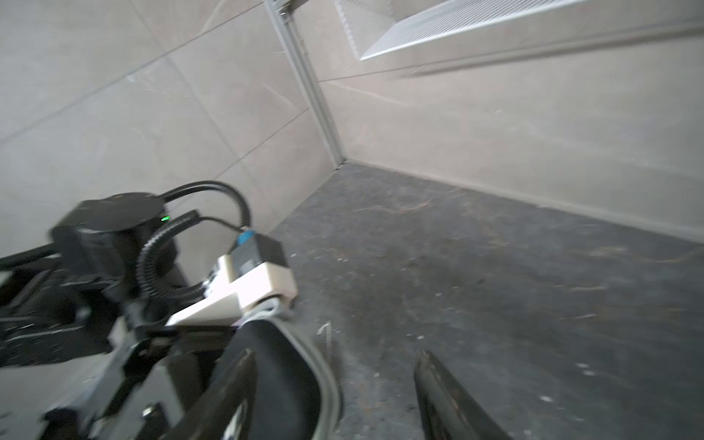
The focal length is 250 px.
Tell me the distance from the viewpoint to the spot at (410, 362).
33.6 centimetres
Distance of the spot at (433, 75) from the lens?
44.0 centimetres
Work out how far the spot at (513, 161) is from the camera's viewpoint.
42.6 centimetres
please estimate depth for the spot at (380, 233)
52.1 centimetres
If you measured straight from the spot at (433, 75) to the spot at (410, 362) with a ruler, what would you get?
44.1 centimetres
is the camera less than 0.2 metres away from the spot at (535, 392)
nope
